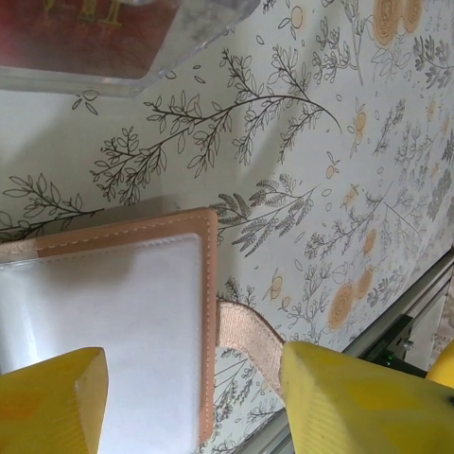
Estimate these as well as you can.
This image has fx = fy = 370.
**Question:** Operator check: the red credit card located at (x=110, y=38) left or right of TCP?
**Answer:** left

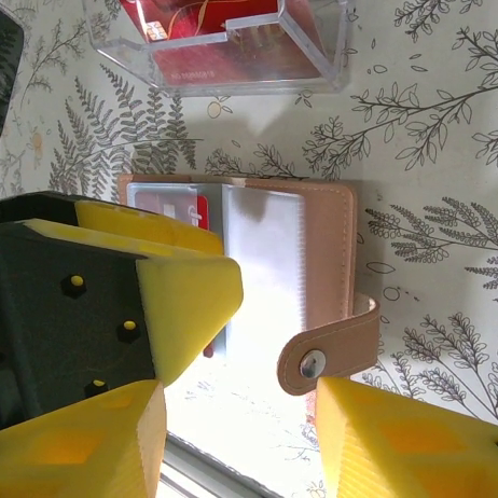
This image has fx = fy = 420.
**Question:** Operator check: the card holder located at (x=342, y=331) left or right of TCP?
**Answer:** right

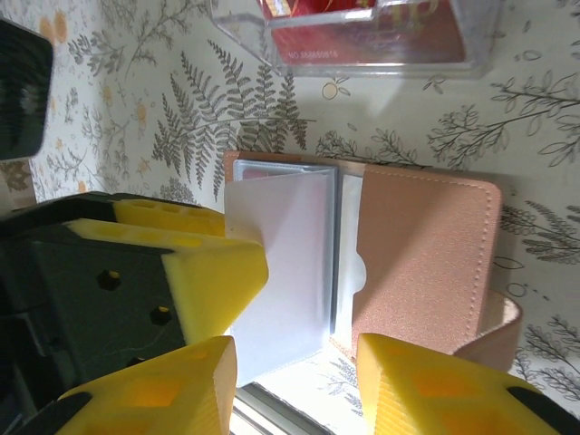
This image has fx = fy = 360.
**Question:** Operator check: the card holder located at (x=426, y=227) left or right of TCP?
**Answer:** right

